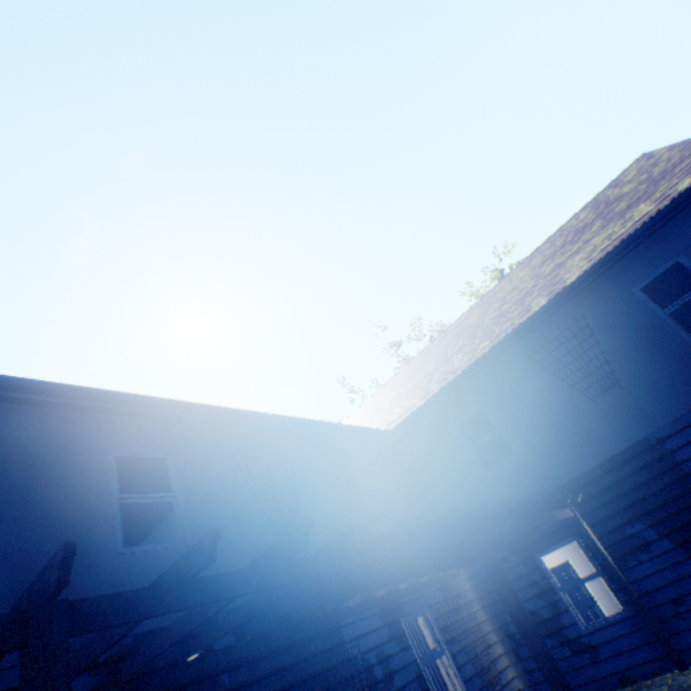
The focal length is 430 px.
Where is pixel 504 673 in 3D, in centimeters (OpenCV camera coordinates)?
(341, 708, 873)

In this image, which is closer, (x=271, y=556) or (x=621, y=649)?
(x=271, y=556)

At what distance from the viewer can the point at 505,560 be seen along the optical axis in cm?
954

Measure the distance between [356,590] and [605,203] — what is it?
1308 centimetres

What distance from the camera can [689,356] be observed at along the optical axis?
8.40 meters

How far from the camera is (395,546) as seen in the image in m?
4.12

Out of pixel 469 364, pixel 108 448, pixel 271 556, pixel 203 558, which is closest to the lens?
pixel 203 558

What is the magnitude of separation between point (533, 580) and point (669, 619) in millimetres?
2349

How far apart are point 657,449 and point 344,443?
6.56 metres

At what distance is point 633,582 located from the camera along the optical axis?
26.3ft

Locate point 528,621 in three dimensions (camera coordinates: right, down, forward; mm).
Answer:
(2100, 3195, 4724)

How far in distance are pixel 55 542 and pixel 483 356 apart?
925 cm

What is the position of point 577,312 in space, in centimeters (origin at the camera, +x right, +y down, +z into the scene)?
(527, -68, 992)

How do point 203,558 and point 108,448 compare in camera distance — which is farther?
point 108,448

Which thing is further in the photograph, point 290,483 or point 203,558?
point 290,483

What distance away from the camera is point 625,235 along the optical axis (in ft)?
31.3

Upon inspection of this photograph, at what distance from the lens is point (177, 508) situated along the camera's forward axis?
633 cm

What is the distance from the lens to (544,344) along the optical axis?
33.5 feet

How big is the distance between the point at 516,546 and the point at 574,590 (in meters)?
4.78

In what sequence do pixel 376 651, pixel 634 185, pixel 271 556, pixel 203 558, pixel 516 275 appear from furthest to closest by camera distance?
pixel 516 275, pixel 634 185, pixel 376 651, pixel 271 556, pixel 203 558

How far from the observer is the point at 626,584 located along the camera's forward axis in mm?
7940

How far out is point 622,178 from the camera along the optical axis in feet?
46.7

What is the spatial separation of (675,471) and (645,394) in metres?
1.54
